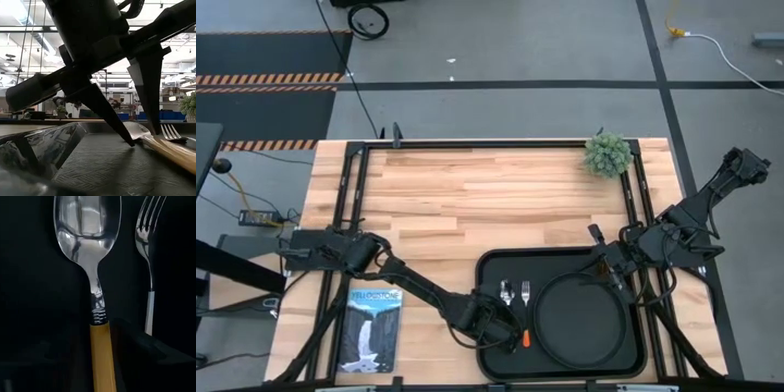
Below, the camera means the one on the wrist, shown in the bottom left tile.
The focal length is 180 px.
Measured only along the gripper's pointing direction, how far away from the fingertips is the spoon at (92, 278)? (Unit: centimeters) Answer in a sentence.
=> Along the tool axis, the spoon at (92, 278) sits beyond the tool tip by 0.7 cm.
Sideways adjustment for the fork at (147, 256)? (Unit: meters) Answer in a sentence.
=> Taken left-right from the claw, the fork at (147, 256) is located 0.039 m to the right.
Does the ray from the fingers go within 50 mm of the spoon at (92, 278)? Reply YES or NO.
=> YES
